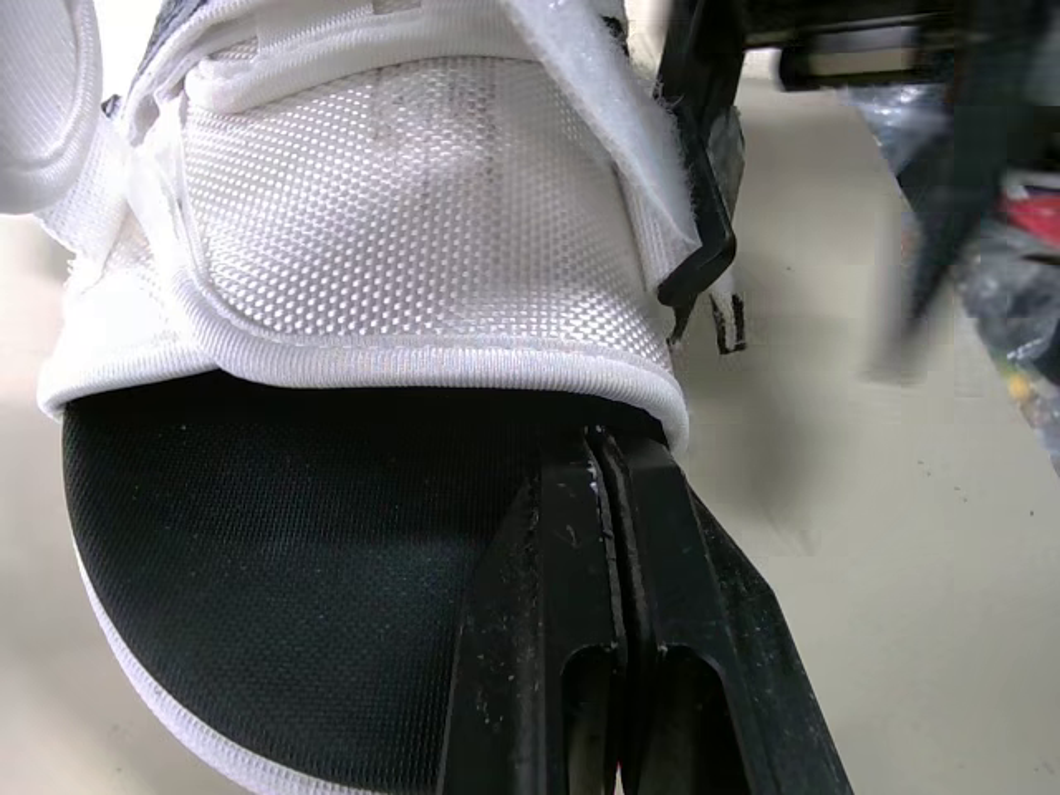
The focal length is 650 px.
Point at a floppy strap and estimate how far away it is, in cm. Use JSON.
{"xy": [414, 214], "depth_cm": 8.7}
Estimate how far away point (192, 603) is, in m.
0.09
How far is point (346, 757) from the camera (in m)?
0.07
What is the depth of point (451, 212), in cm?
8.7
